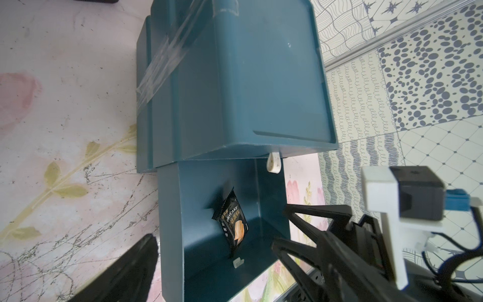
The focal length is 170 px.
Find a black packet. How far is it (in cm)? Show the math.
Location: (229, 215)
Edges: (221, 227), (244, 217)
Apparent size = √((244 - 221)² + (227 - 217)²) = 25 px
Physical size ≈ 4.0 cm
Distance = focal length × physical size / apparent size = 170 × 4.0 / 25 = 27.2 cm
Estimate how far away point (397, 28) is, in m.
0.61
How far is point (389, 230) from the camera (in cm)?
14.4
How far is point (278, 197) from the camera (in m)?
0.31
